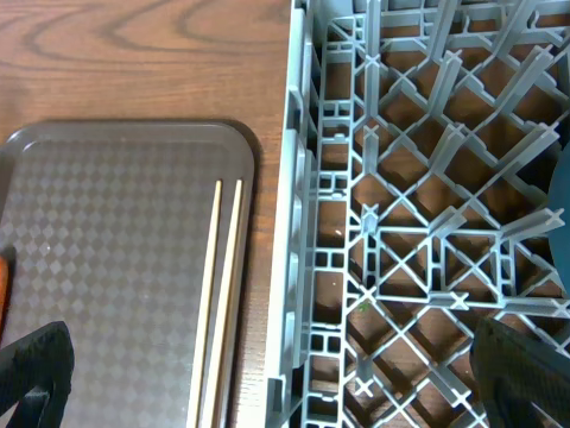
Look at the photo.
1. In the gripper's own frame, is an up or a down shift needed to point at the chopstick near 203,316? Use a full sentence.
In the gripper's own frame, the vertical direction toward the chopstick near 203,316 is down.
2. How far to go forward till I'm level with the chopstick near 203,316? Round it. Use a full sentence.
Along the tool axis, the chopstick near 203,316 sits beyond the tool tip by 0.20 meters.
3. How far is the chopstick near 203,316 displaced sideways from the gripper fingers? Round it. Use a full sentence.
In the left-right direction, the chopstick near 203,316 is displaced from the claw by 0.07 meters to the left.
